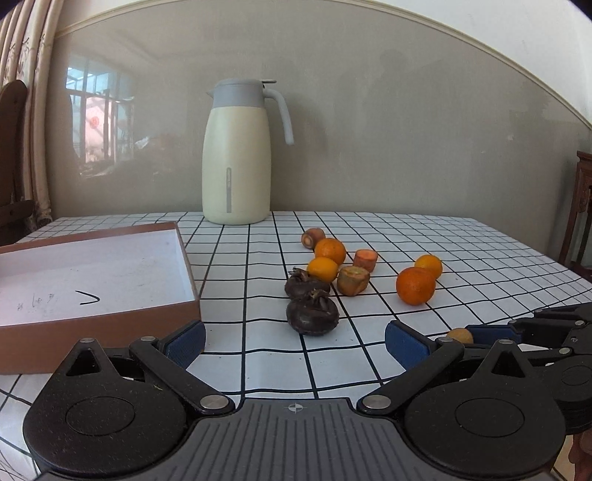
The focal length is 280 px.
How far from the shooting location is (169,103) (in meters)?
0.512

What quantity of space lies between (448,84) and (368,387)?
2.532ft

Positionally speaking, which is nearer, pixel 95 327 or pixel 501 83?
pixel 95 327

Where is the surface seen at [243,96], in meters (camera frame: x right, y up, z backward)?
(-0.091, 0.280, -0.421)

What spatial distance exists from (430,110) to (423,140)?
8.8 centimetres

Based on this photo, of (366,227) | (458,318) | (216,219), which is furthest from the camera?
(366,227)

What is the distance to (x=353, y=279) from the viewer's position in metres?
0.278

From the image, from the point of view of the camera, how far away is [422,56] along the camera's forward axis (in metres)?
0.526

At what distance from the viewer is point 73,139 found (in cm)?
49.1

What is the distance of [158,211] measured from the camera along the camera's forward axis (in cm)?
60.0

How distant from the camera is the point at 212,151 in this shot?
1.473 feet

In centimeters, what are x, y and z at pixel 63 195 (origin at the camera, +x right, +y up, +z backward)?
(-62.8, 16.5, -53.7)

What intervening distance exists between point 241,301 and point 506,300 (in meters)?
0.320

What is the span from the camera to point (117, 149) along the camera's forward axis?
52.9 cm

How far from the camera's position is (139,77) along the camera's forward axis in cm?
47.2

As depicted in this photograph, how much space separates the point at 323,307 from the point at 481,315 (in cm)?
18.3

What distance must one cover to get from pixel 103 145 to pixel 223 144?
36.1cm

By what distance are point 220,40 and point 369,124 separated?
1.333 ft

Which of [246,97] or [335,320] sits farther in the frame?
[246,97]

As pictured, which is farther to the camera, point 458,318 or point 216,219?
point 216,219

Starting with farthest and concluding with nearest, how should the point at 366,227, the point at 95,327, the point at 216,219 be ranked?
the point at 366,227 → the point at 216,219 → the point at 95,327

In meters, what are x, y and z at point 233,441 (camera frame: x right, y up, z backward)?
(-0.013, -0.039, -0.047)

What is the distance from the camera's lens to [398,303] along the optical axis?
0.898 ft
